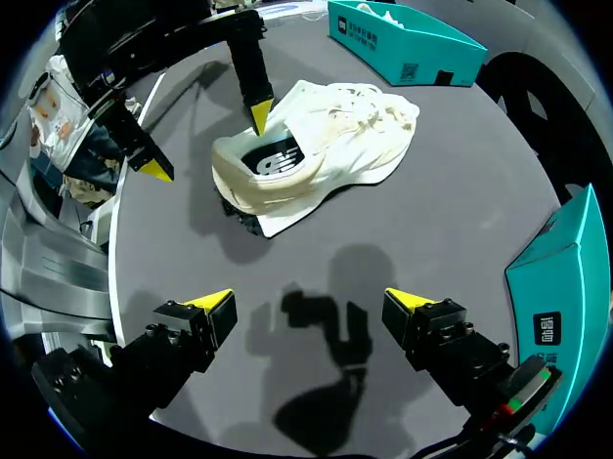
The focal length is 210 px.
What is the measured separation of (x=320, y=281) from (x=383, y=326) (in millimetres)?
89

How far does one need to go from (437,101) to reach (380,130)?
0.859 ft

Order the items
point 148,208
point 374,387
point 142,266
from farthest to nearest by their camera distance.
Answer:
point 148,208 → point 142,266 → point 374,387

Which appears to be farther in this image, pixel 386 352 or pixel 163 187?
pixel 163 187

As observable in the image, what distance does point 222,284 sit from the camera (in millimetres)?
233

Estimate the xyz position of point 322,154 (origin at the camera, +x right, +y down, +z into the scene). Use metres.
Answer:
(0.014, -0.069, 0.182)

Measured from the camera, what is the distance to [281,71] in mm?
371

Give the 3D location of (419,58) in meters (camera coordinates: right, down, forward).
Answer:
(0.221, -0.331, 0.252)

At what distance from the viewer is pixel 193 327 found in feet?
0.21

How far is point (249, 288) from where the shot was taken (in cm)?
22.9

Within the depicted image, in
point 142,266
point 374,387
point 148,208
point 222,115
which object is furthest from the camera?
point 222,115

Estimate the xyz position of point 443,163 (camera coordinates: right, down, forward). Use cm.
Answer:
(21.1, -9.9, 25.7)

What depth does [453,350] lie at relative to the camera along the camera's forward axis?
1.86 inches

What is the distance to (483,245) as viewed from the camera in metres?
0.21

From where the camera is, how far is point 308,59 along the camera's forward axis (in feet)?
1.26

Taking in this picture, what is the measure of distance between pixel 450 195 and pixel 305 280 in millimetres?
229

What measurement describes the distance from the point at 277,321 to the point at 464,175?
1.110 ft

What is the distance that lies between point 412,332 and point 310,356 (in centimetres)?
16.2

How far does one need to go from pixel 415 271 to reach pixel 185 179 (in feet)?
1.18

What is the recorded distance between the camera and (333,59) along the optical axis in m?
0.38

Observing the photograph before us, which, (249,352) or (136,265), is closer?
(249,352)

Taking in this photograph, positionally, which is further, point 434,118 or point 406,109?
point 434,118

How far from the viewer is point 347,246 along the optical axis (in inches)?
9.22
